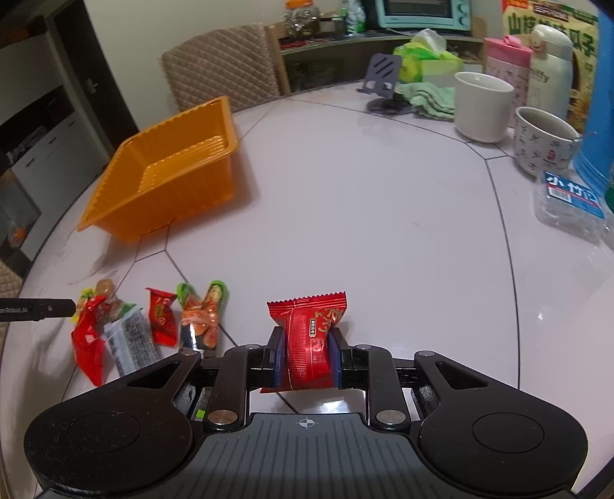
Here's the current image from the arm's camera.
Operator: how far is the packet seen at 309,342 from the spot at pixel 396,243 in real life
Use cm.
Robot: 14.4
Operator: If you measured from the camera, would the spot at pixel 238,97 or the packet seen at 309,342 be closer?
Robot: packet seen at 309,342
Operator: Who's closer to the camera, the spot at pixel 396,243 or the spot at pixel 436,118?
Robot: spot at pixel 396,243
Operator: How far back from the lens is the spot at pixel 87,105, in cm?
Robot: 200.9
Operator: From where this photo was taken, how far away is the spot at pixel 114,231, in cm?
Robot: 29.4
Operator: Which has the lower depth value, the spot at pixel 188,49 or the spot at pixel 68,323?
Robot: spot at pixel 68,323
